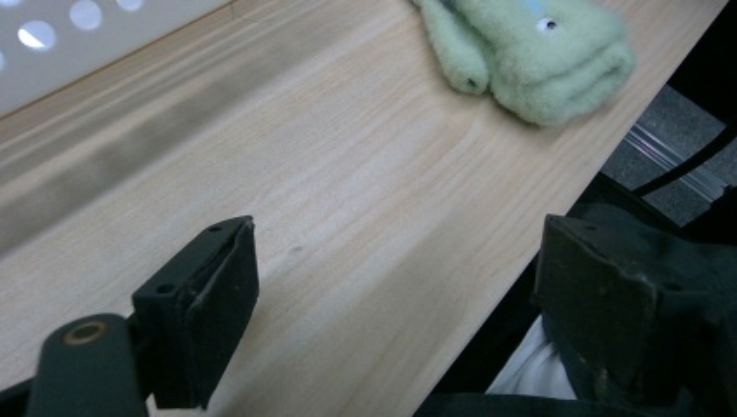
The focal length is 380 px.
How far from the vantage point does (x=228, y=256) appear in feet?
0.255

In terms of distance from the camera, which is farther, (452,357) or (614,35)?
(614,35)

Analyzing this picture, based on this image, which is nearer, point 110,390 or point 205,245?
point 110,390

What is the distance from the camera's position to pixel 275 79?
0.148 metres

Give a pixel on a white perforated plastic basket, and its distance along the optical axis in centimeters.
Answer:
(51, 47), 11.7 centimeters

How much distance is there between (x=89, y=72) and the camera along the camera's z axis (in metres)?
0.131

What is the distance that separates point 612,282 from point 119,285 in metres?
0.122

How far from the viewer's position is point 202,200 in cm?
12.1

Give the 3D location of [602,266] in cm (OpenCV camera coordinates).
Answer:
(4.4, 1.1, 7.1)

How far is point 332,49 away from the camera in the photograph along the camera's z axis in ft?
0.524

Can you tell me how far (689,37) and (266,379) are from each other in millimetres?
276

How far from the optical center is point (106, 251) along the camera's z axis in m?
0.110

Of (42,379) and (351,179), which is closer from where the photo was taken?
(42,379)

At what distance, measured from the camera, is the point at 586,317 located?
7.6 centimetres

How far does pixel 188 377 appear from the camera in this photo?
0.209 ft

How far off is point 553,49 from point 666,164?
3.762 feet

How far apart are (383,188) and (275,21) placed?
3.54 inches

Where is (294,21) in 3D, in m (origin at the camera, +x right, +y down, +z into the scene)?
(-0.032, -0.081, 0.163)
